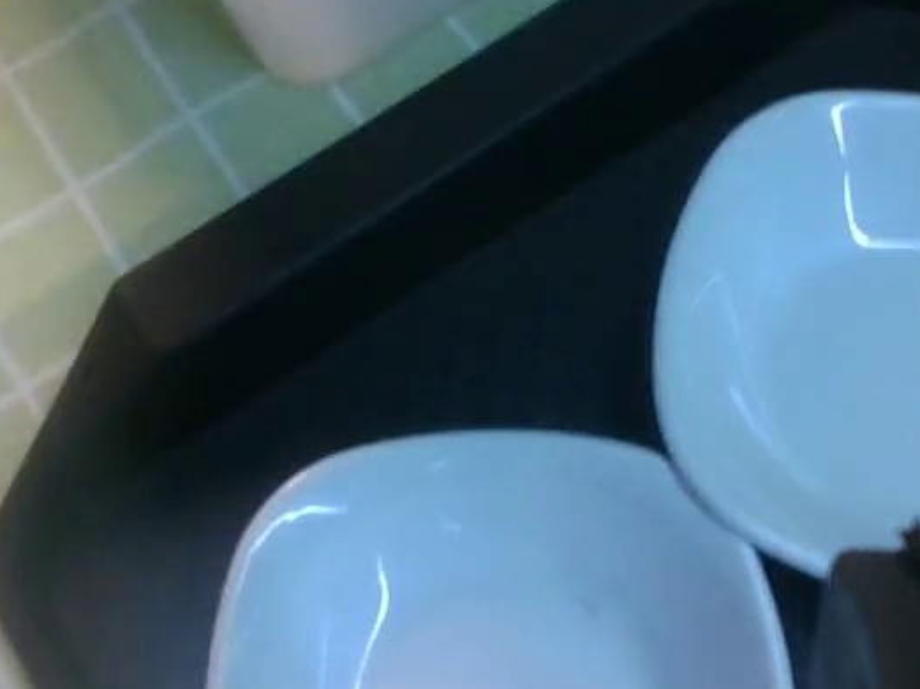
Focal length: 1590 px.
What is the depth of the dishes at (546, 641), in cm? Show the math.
Real size ≈ 12.7 cm
Endpoints: (212, 641), (783, 641)
Size in the image = 783 - 212 = 571 px
Distance from the camera = focal length × real size / size in the image = 1590 × 12.7 / 571 = 35.4 cm
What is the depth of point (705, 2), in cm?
41.0
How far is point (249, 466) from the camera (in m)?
0.41
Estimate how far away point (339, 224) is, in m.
0.40
